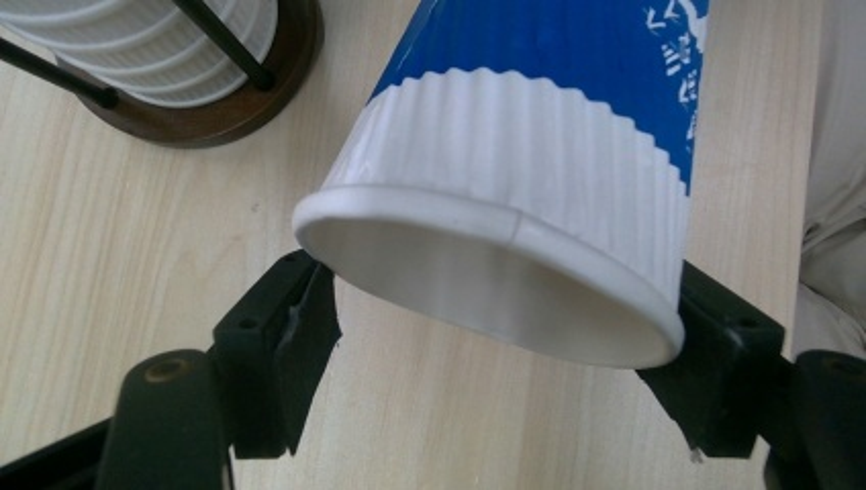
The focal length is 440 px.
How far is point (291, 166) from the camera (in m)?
0.19
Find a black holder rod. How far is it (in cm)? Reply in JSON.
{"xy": [209, 19], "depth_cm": 13.2}
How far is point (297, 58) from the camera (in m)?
0.18
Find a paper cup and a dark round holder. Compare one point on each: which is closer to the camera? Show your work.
Paper cup: at (497, 209), depth ≈ 5.1 cm
Dark round holder: at (217, 123), depth ≈ 18.0 cm
Depths: 5.1 < 18.0
Closer to the camera: paper cup
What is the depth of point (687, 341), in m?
0.07
